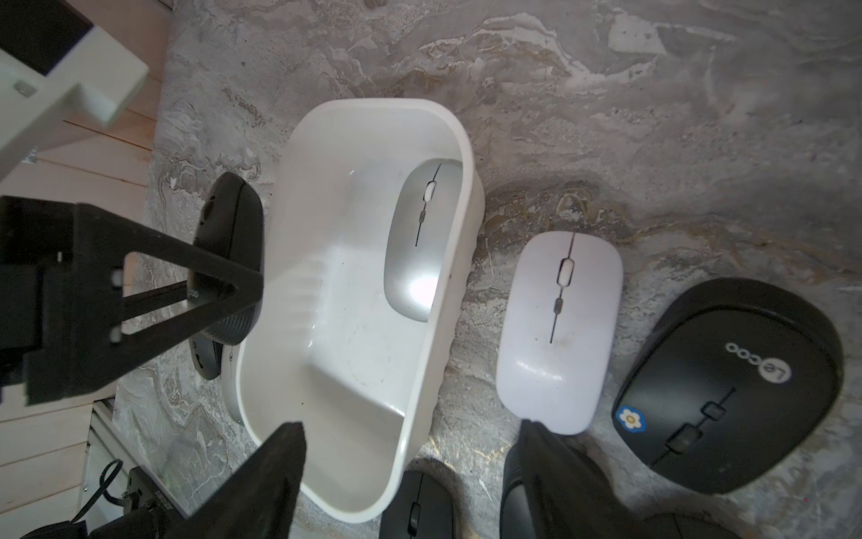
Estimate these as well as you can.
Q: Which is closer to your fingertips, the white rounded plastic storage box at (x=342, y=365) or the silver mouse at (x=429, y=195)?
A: the silver mouse
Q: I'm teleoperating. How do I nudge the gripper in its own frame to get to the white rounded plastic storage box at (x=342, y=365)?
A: left by 0.066 m / down by 0.110 m / forward by 0.144 m
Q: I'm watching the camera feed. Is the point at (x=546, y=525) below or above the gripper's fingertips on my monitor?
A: below
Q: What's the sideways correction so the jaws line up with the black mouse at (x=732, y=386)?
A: right by 0.137 m
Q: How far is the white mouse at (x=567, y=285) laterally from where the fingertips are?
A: right by 0.086 m
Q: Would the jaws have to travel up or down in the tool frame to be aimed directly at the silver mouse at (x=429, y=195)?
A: up
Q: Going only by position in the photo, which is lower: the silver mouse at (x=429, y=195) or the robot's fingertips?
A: the robot's fingertips
